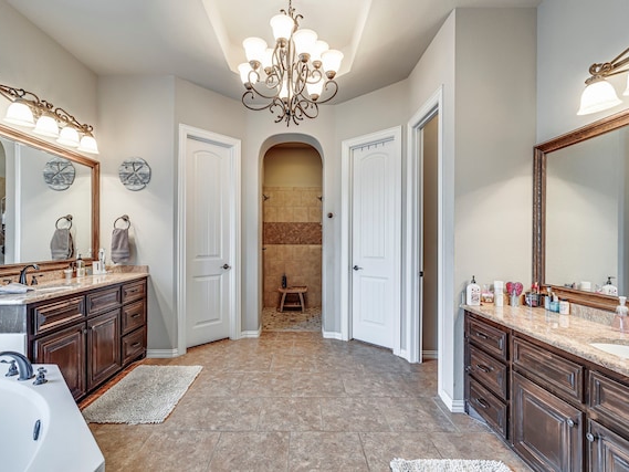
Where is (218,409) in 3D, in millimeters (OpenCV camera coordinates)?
(-715, 1282, 2238)

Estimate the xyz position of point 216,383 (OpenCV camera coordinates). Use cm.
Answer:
(-86, 128, 264)

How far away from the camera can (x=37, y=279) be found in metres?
2.45

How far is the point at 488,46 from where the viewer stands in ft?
7.62

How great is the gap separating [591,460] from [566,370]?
1.14ft

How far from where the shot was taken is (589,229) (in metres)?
1.99

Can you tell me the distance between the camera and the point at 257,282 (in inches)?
153

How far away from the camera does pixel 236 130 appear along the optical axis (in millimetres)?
3768

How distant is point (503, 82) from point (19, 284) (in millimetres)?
3750

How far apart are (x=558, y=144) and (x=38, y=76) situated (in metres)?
4.04

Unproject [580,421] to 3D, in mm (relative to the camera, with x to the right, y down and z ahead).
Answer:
(1166, 816, 1401)

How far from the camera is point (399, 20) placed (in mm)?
2414

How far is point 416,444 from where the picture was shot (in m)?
1.91

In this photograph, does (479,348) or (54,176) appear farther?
(54,176)

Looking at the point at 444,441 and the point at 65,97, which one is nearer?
the point at 444,441

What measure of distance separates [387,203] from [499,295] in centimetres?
159

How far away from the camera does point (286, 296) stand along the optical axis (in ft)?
18.4

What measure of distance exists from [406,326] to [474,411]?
45.0 inches

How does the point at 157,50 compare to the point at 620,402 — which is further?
the point at 157,50

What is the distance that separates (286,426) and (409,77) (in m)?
3.39

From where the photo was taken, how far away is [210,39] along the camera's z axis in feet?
8.69

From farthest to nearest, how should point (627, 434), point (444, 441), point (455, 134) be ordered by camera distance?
point (455, 134) → point (444, 441) → point (627, 434)

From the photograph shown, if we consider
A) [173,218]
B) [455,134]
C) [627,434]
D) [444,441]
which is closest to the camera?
[627,434]
